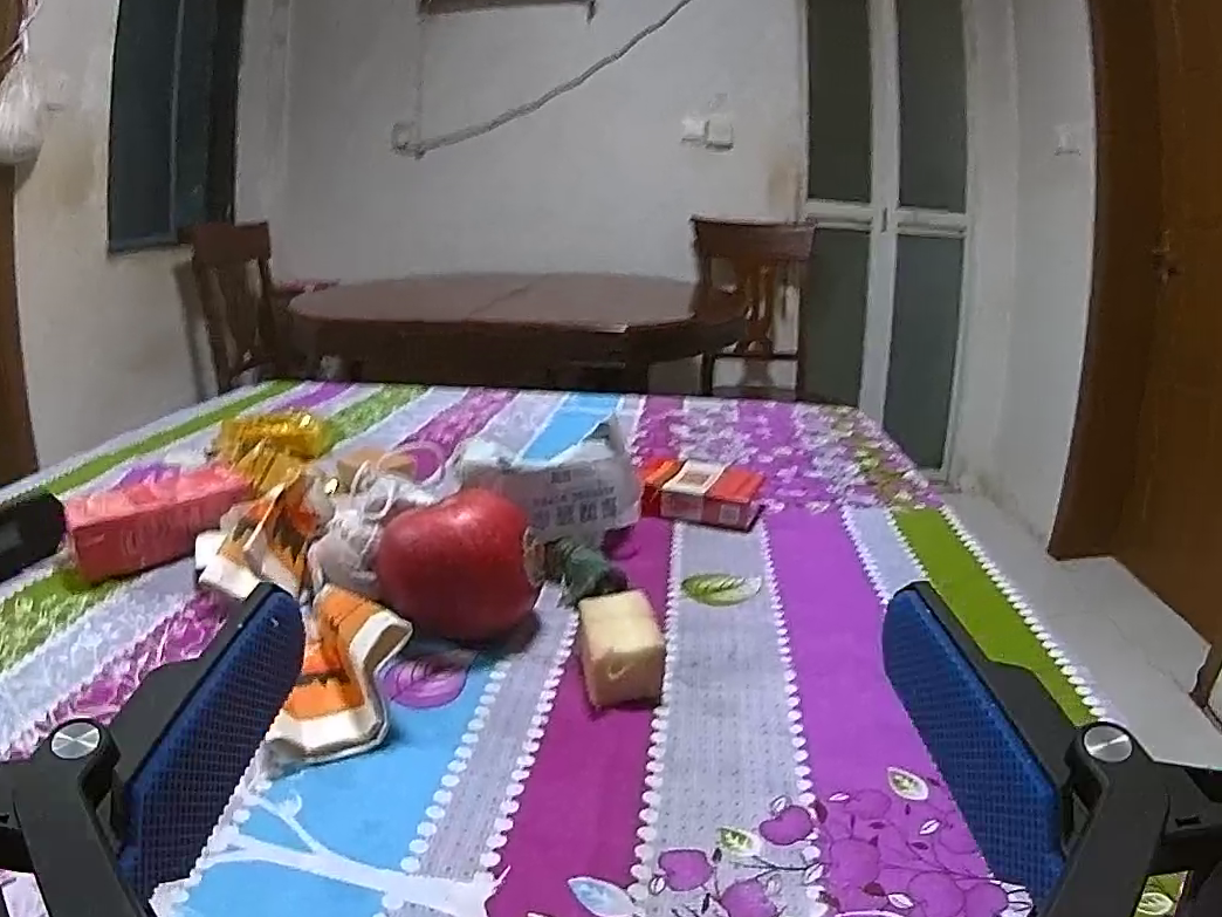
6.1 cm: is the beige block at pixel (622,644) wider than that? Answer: No.
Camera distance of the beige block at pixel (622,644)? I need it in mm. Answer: 285 mm.
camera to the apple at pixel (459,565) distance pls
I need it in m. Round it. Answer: 0.32 m.
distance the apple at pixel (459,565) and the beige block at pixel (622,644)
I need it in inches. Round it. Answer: 3 in.
